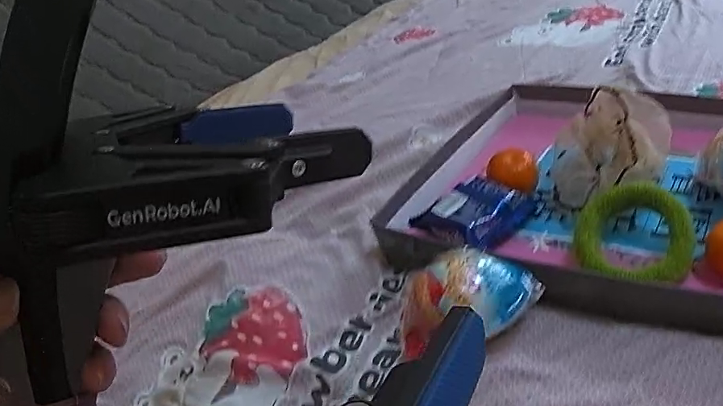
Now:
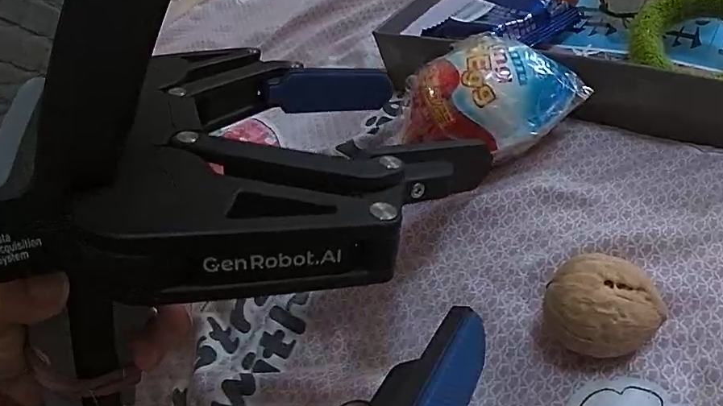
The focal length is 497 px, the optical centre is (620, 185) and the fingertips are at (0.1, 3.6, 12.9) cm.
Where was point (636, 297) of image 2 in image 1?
out of view
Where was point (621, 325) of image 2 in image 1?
out of view
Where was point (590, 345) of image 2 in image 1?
out of view
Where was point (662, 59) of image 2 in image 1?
[599, 256]
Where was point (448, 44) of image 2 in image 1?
[433, 249]
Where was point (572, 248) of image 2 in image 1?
out of view
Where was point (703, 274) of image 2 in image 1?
out of view
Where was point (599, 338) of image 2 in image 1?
out of view
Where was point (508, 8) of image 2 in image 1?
[478, 203]
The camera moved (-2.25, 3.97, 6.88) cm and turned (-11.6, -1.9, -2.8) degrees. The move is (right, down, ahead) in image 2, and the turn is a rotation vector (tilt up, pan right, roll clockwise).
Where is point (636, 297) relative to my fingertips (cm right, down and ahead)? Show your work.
Same point in image 1: out of view, so can't triangulate
Estimated depth ≈ 13.6 cm
Right of the camera = (x − centre x) × depth / focal length = (636 − 620) × 13.6 / 497 = 0.4 cm
Down from the camera = (y − centre y) × depth / focal length = (297 − 185) × 13.6 / 497 = 3.1 cm
From the fingertips = (right, down, depth) − fingertips = (0.4, 3.1, 13.6) − (0.1, 3.6, 12.9) = (0.3, -0.5, 0.7) cm
Would the fingertips close on that exact spot? maybe
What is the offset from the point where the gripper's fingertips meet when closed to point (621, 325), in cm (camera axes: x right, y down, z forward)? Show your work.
Same point in image 1: out of view, so can't triangulate
Estimated depth ≈ 13.1 cm
Right of the camera = (x − centre x) × depth / focal length = (621 − 620) × 13.1 / 497 = 0.0 cm
Down from the camera = (y − centre y) × depth / focal length = (325 − 185) × 13.1 / 497 = 3.7 cm
From the fingertips = (right, down, depth) − fingertips = (0.0, 3.7, 13.1) − (0.1, 3.6, 12.9) = (-0.1, 0.1, 0.2) cm
Would the fingertips close on that exact spot? yes
